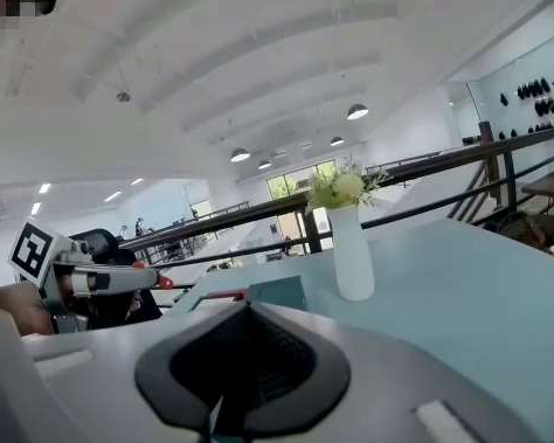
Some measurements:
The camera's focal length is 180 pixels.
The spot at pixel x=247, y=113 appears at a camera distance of 14.5 feet.
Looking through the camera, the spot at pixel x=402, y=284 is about 1.3 feet away.
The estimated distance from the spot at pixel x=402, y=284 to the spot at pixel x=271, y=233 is 27.2 feet.
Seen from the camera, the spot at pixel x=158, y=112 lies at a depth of 10.0 feet.
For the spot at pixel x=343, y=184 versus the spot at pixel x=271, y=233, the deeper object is the spot at pixel x=271, y=233.
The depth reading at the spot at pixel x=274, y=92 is 12.6 feet.
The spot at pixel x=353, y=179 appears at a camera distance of 1.2 feet.
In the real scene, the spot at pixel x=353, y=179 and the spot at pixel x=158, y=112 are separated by 15.0 feet, point to point.
